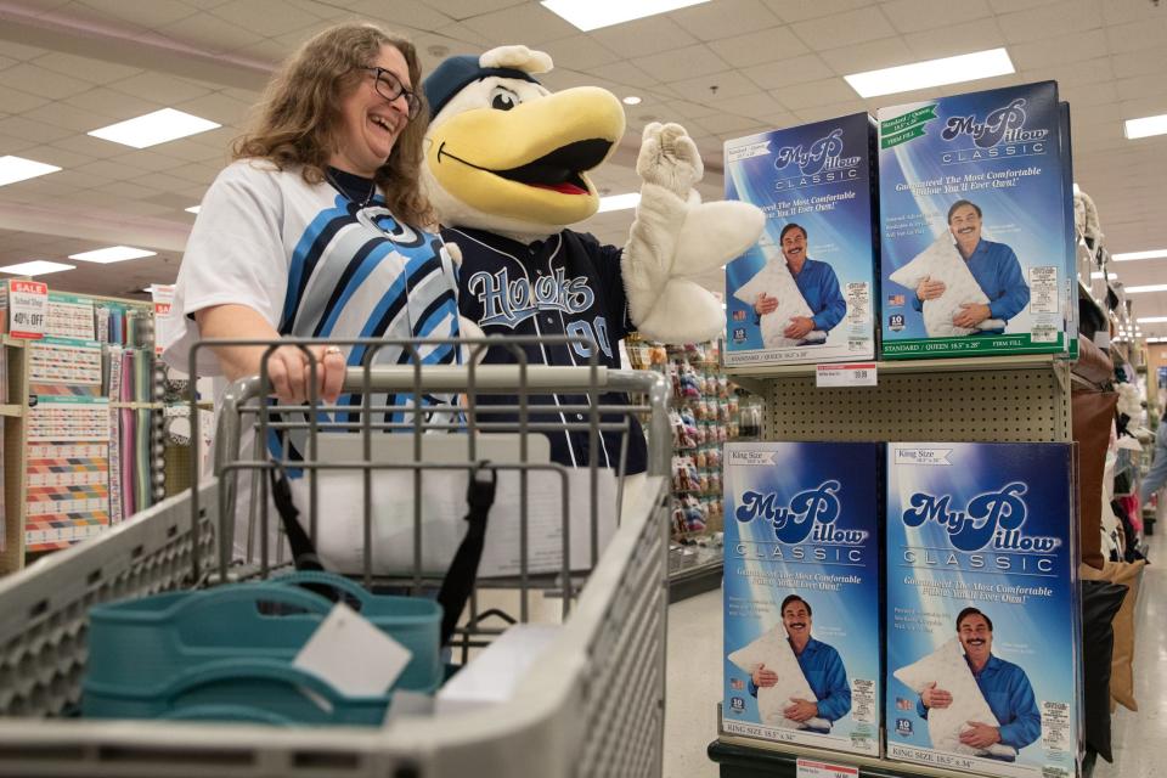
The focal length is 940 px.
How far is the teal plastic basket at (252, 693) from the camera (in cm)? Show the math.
Opposite edges: (83, 686), (389, 697)
Actual span ≈ 20.7 cm
Apparent span = sqrt((389 - 83)^2 + (697 - 686)^2) = 306 px
Depth = focal length * actual span / apparent span = 940 * 20.7 / 306 = 63.6 cm
